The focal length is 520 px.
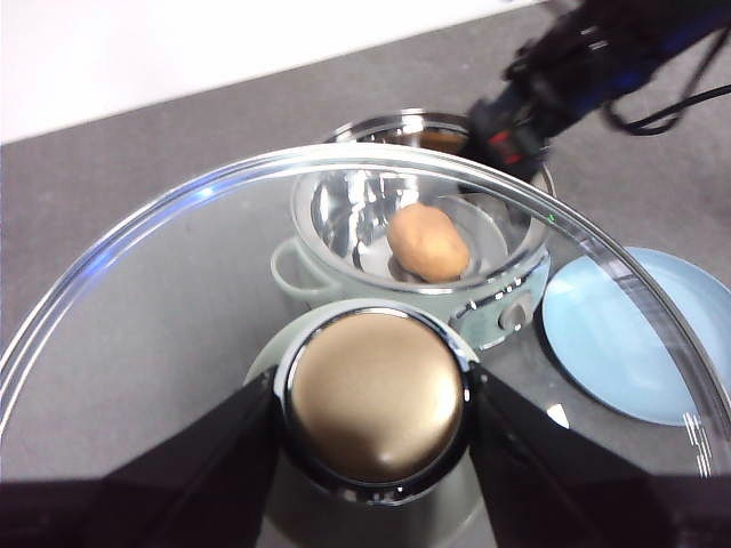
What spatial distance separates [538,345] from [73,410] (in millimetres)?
451

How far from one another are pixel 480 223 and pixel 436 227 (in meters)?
0.04

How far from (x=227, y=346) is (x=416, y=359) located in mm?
451

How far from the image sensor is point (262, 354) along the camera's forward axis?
0.14 m

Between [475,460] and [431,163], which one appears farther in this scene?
[431,163]

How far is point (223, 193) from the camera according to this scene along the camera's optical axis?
17.2 cm

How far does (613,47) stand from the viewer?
0.35 metres

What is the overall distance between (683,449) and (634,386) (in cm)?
6.3

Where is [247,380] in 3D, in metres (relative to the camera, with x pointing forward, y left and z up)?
(0.135, 0.033, -0.028)

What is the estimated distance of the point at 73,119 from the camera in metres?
0.78

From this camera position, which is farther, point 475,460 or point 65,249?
point 65,249

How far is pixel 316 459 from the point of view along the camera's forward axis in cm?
10.1

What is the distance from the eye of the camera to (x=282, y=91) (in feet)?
2.66

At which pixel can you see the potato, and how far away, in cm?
(428, 242), 46.6 cm

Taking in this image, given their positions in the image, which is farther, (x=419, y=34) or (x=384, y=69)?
(x=419, y=34)

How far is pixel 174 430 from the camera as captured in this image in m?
0.48

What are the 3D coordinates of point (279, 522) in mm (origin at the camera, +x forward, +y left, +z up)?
(113, 21, -54)

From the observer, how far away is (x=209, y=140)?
0.74 m
